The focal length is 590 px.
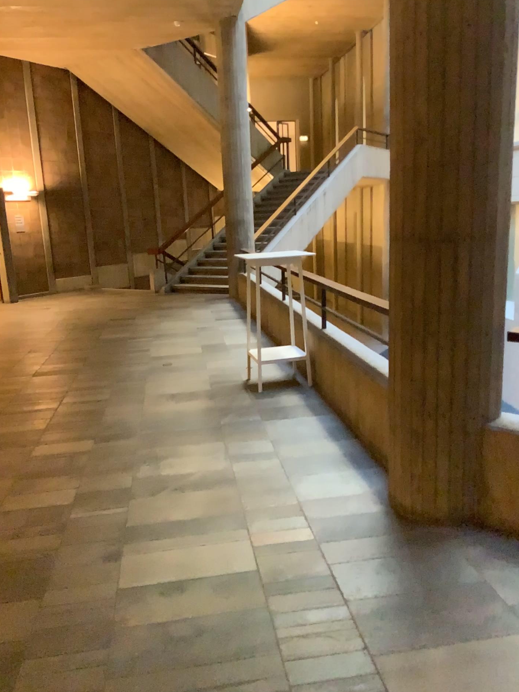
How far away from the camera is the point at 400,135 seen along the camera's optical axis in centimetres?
260

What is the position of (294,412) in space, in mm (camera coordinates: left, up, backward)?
(-276, -516, -4561)

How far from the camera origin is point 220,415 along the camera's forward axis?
453 centimetres

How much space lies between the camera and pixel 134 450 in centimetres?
391

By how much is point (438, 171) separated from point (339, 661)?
6.44 feet

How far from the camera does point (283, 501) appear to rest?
3.16 metres

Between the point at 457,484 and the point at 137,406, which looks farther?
the point at 137,406

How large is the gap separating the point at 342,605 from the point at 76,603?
1064 mm

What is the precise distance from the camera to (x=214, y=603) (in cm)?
234

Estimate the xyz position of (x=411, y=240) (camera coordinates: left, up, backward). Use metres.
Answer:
(-0.69, 0.48, -2.64)

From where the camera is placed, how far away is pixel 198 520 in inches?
118

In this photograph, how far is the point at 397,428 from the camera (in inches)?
116

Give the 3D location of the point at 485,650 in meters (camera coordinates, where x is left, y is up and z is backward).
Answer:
(-0.79, -1.06, -2.06)

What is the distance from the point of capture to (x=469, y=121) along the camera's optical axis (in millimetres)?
2447

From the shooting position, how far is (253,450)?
384cm

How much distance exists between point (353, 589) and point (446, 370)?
1.04 meters

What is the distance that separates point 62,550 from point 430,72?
2702 mm

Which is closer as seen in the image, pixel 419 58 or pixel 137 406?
pixel 419 58

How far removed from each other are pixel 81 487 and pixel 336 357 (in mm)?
2042

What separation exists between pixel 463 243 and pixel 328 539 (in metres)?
1.49

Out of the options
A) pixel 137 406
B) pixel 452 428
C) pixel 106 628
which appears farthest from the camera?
pixel 137 406

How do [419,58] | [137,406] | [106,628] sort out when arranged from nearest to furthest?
[106,628] → [419,58] → [137,406]
